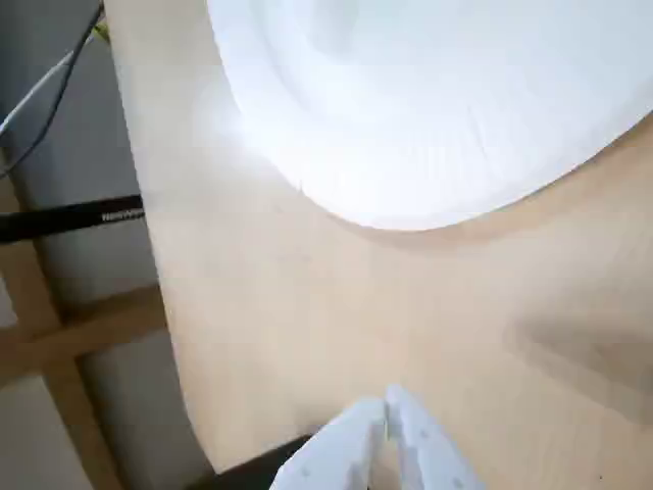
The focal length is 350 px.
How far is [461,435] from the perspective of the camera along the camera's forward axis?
138mm
